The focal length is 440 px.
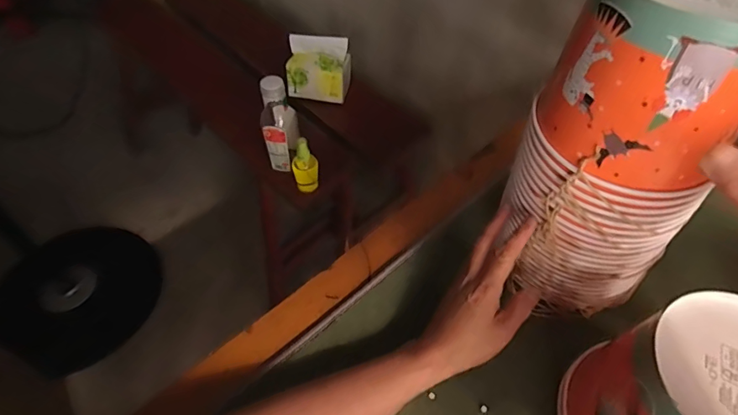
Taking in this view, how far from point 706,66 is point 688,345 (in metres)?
0.190

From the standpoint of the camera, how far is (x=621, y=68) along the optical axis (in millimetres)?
289

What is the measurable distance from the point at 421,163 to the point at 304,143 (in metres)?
0.411

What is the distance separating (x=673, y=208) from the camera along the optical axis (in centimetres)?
35.2

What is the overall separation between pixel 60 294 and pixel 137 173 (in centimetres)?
39.8

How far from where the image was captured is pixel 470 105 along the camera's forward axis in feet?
3.287

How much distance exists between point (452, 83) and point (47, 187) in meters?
1.103

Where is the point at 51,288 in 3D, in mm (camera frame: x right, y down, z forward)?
(-807, 202, 1182)

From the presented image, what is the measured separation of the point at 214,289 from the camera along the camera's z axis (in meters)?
1.187

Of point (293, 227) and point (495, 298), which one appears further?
point (293, 227)

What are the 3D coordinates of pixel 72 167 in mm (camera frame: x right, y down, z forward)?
(-799, -114, 1227)

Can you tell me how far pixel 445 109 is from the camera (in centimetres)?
104.0

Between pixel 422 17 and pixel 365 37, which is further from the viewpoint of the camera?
pixel 365 37

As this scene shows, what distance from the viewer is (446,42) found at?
983 millimetres

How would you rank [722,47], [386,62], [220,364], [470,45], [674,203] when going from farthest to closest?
1. [386,62]
2. [470,45]
3. [220,364]
4. [674,203]
5. [722,47]

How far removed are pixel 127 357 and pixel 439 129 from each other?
933 mm

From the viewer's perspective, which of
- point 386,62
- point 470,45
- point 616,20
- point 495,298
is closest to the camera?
point 616,20

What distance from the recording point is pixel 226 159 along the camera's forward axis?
1.545 metres

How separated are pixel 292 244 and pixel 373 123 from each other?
38.2 cm

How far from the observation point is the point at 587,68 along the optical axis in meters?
0.313

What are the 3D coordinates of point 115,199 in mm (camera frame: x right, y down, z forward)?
(-782, -31, 1405)

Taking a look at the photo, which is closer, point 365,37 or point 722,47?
point 722,47

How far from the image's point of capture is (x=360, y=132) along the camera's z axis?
1089 millimetres
